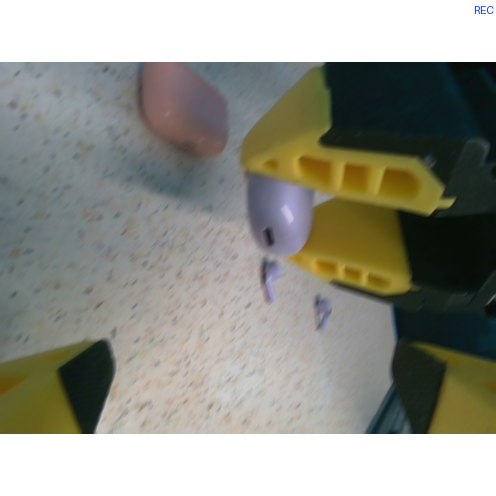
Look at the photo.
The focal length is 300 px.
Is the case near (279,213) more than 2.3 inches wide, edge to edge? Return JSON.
{"result": false}

